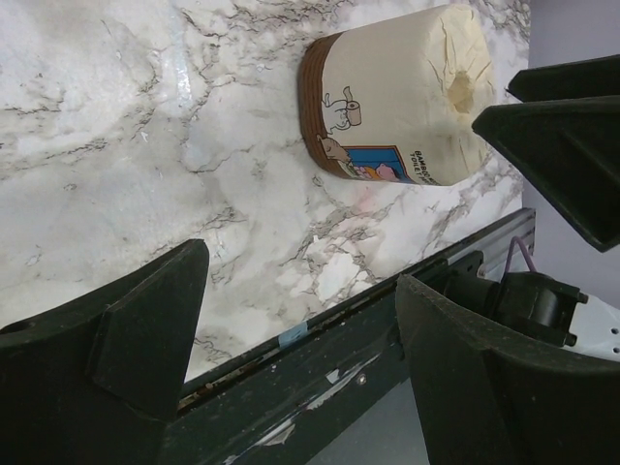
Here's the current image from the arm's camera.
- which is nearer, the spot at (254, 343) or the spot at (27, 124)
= spot at (27, 124)
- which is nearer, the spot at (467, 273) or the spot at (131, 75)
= spot at (131, 75)
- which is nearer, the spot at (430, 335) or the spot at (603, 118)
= spot at (430, 335)
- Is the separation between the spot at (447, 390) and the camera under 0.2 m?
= yes
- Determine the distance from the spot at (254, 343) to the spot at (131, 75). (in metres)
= 0.212
